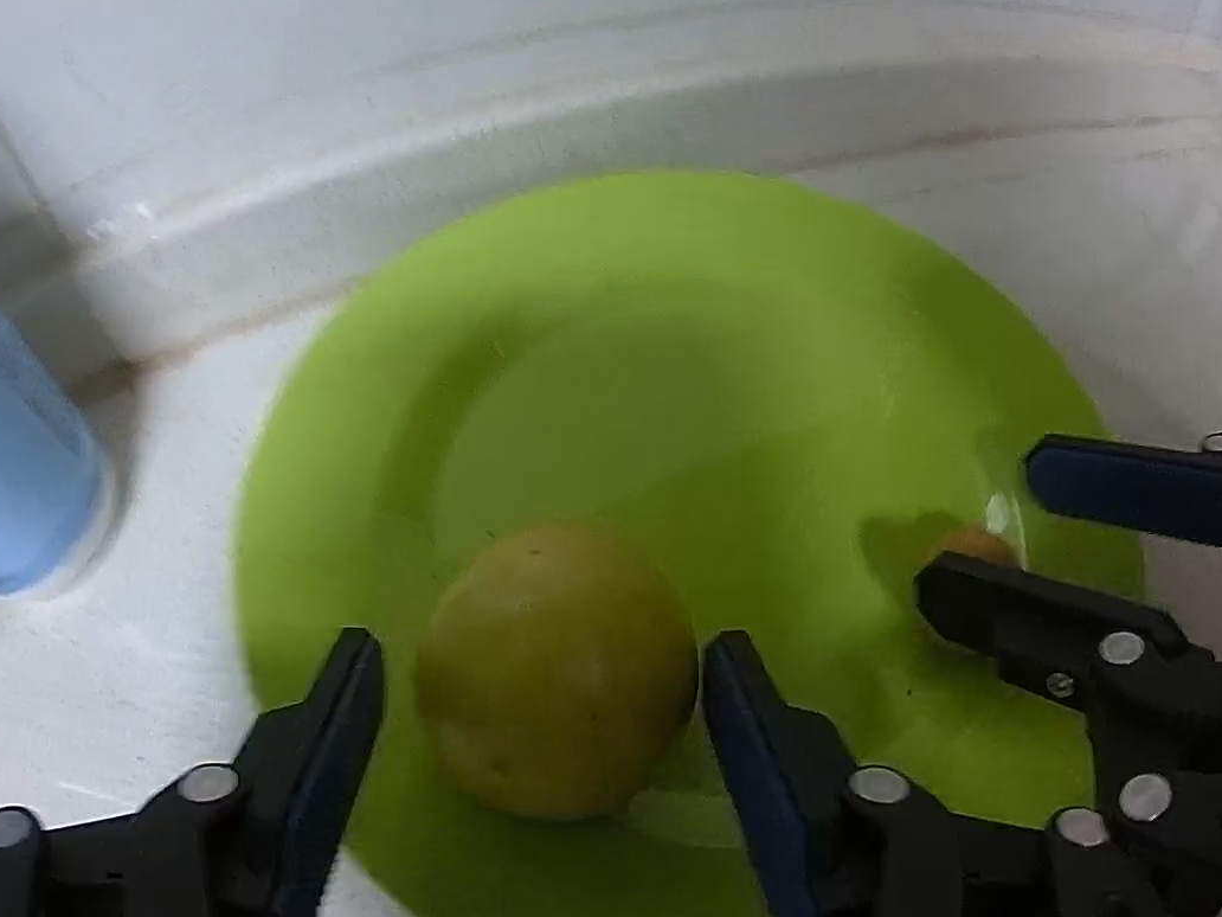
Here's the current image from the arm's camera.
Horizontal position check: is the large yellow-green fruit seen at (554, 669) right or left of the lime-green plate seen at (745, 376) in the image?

left

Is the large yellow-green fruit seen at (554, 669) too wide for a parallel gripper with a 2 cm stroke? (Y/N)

Y

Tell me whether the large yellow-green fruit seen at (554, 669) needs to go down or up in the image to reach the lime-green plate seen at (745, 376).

up

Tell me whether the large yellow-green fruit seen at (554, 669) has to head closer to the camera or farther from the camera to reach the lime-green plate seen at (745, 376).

farther

